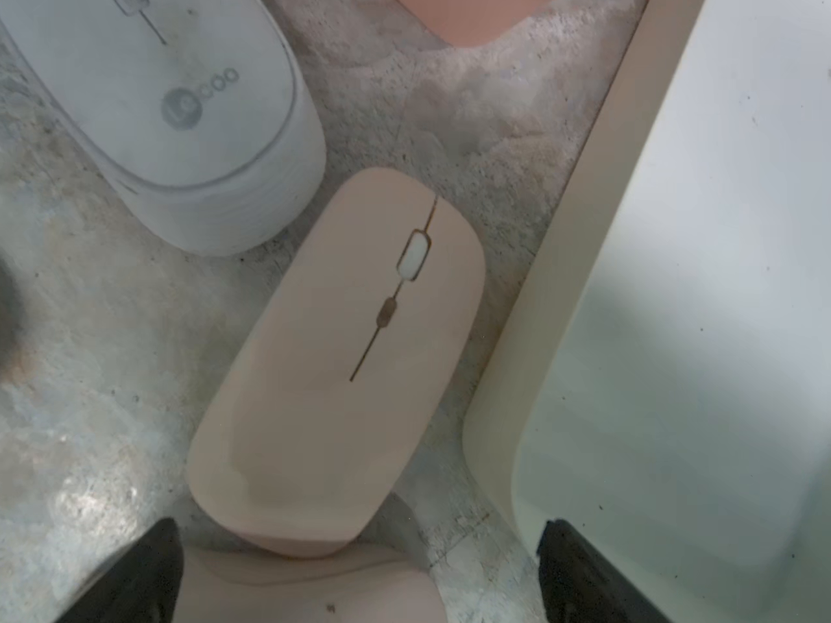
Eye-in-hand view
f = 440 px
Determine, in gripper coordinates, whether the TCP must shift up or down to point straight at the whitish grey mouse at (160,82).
up
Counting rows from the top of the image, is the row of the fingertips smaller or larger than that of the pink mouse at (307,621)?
smaller
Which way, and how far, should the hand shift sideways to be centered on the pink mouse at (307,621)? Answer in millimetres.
left 12 millimetres
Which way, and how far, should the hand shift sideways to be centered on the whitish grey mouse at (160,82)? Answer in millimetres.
left 46 millimetres
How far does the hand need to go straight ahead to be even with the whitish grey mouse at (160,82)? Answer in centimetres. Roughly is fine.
5 centimetres
